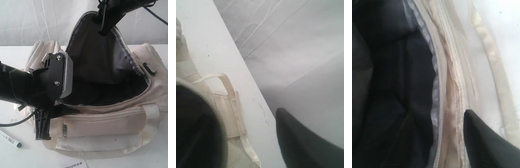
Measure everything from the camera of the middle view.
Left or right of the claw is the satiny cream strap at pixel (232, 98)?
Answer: left
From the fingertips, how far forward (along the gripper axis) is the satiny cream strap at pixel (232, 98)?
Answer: about 29.6 cm
